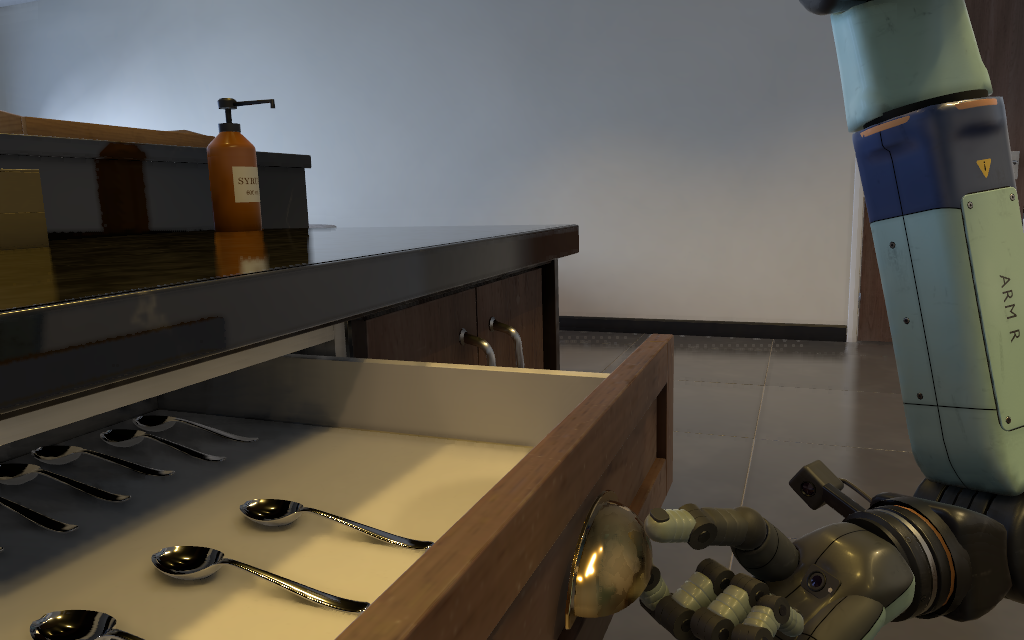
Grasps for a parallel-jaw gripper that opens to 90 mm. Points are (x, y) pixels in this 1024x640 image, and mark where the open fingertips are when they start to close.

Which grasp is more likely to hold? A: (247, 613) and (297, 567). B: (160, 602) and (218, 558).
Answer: A

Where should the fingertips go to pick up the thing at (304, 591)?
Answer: [[239, 599], [273, 570]]

